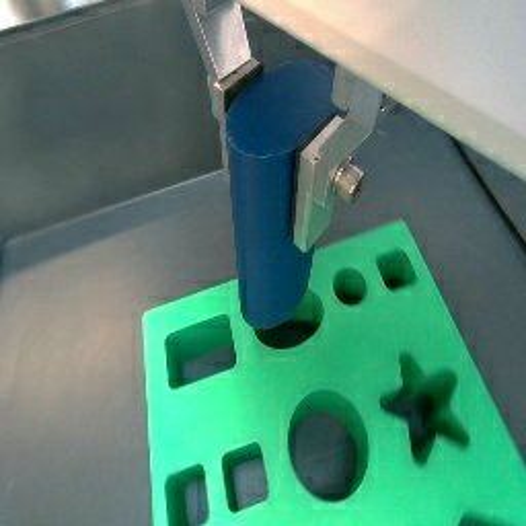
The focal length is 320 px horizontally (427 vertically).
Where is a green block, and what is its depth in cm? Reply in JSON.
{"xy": [381, 348], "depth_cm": 23.4}
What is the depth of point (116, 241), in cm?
35.9
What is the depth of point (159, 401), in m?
0.232
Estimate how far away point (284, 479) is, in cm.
20.5
